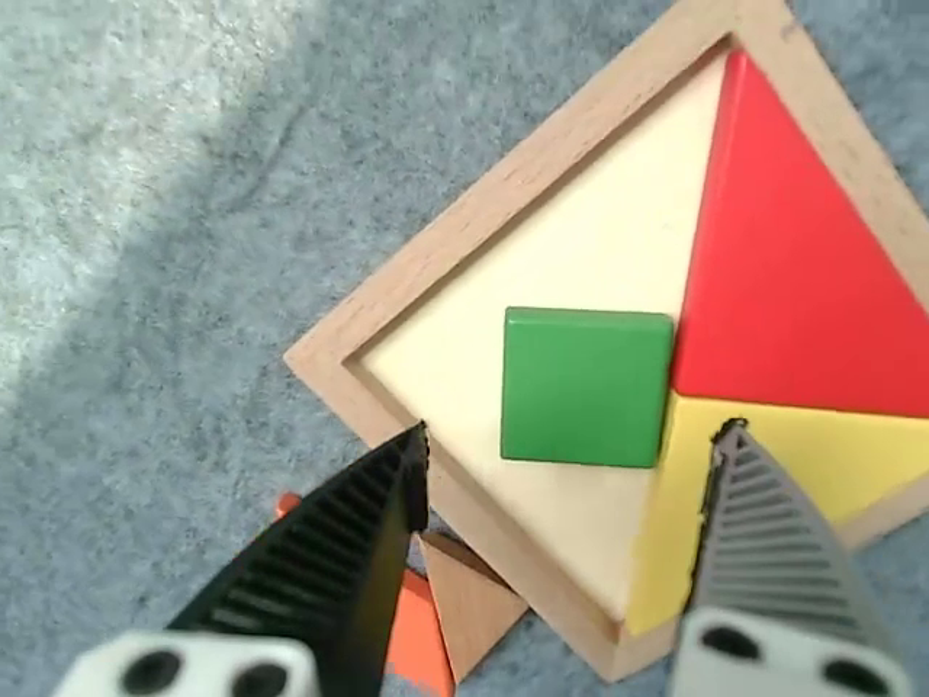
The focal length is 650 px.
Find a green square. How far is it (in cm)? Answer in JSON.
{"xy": [584, 385], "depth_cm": 14.3}
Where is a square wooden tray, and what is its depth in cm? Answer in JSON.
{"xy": [510, 176], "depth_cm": 13.0}
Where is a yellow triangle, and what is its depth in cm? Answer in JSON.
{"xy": [836, 456], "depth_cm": 14.5}
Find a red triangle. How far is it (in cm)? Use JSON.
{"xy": [791, 278], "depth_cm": 13.2}
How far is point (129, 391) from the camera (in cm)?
16.6
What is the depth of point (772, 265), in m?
0.13
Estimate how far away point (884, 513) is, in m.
0.15
